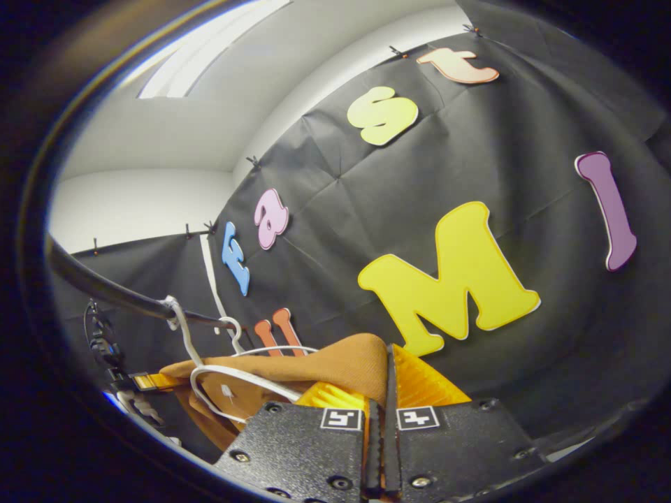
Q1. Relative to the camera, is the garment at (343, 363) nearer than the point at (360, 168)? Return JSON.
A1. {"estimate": true}

